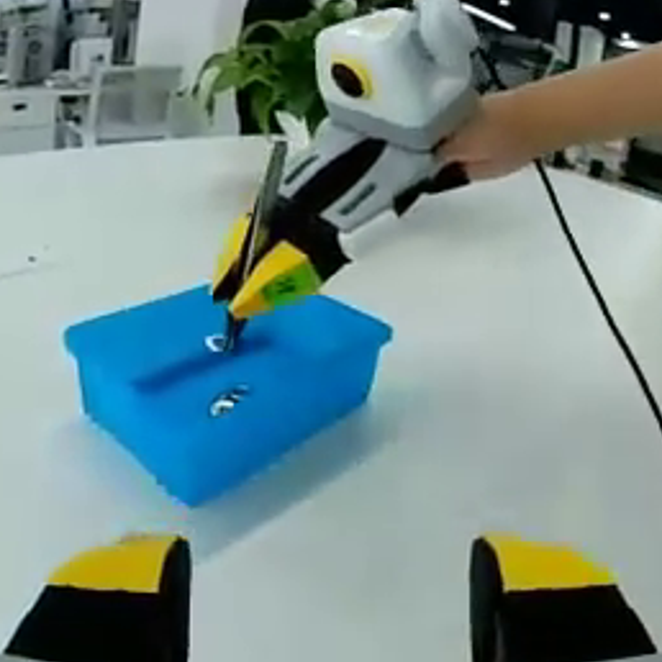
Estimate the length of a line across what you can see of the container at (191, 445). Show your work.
True span: about 17.8 cm
Edge pixels: (98, 425), (388, 337)
Apparent span = sqrt((388 - 98)^2 + (425 - 337)^2) = 303 px
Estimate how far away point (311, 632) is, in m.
0.190
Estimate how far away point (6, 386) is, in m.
0.306
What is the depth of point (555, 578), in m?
0.088
